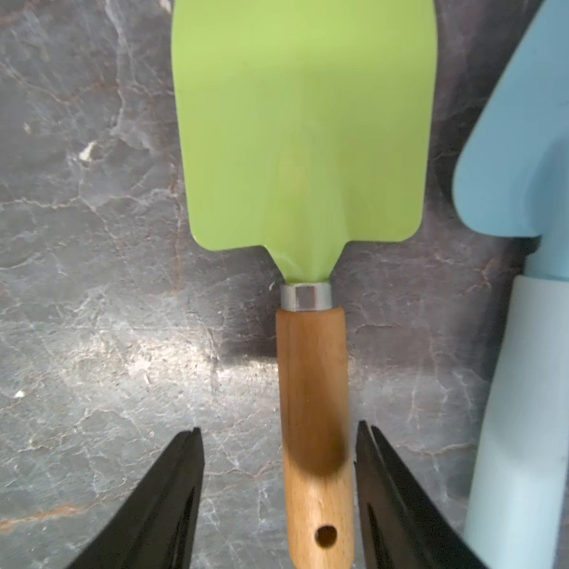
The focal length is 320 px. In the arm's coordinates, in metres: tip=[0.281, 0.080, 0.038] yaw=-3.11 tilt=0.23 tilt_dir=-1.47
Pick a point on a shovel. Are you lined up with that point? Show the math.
Shovel: at (303, 81)
Spot straight below the gripper: (276, 440)
Error right in the picture ≈ 0.006 m
Error up in the picture ≈ 0.100 m
Picture right, in the arm's axes = (cos(yaw), sin(yaw)) = (cos(-3.11), sin(-3.11)) = (-1.000, -0.032)
Picture up, in the arm's axes = (-sin(yaw), cos(yaw)) = (0.032, -1.000)
Move = error right * picture right + error up * picture up = 0.006 * (-1.000, -0.032) + 0.100 * (0.032, -1.000) = (-0.003, -0.100) m
Target = tip + move = (0.281, 0.080) + (-0.003, -0.100) = (0.278, -0.020) m
Distance to move = sqrt((-0.003)^2 + (-0.100)^2) = 0.100 m
Lined up (within 0.02 m)? 0.100 >= 0.02, so no
